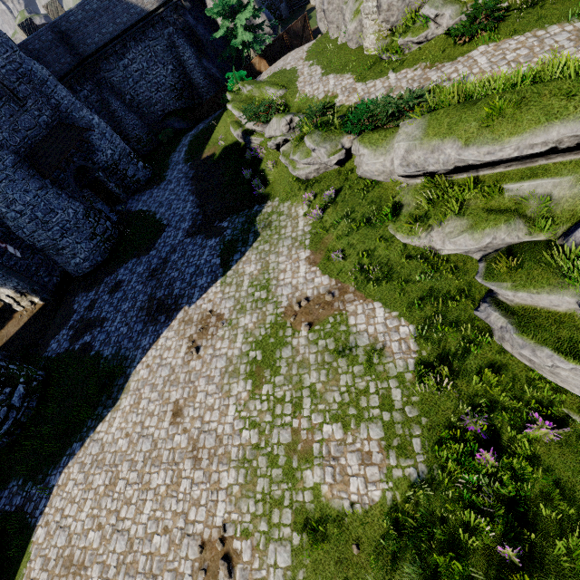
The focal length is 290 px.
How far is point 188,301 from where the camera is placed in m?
14.2

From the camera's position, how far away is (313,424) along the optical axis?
29.2 ft

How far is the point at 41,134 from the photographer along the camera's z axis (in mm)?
19281

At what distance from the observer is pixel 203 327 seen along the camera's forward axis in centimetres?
1285

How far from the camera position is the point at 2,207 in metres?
17.0

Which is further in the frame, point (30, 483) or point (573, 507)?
point (30, 483)

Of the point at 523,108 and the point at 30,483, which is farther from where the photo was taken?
the point at 30,483

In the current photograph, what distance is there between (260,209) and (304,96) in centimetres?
730

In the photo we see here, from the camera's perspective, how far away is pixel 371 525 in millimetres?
7172

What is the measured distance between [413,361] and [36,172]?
939 inches

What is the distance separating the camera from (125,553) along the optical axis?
11.7 metres

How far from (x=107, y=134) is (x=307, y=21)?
66.9 ft

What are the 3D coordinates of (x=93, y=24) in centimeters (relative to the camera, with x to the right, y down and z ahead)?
(-1593, -2152, 2355)

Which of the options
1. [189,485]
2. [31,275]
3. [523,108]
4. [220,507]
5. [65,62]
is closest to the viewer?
[523,108]

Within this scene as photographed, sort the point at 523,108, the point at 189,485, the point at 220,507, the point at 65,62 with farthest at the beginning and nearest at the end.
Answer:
the point at 65,62 > the point at 189,485 > the point at 220,507 > the point at 523,108

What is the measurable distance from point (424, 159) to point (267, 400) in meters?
9.63

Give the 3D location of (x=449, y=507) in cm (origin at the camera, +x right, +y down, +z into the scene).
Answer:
(368, 501, 666)

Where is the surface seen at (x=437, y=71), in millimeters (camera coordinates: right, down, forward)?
(6169, -9168, 12148)

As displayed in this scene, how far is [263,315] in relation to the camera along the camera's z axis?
11.9 meters

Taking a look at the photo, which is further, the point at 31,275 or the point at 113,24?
the point at 113,24

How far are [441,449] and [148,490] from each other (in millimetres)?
9338

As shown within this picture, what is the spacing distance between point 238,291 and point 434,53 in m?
13.7

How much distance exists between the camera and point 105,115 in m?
26.7
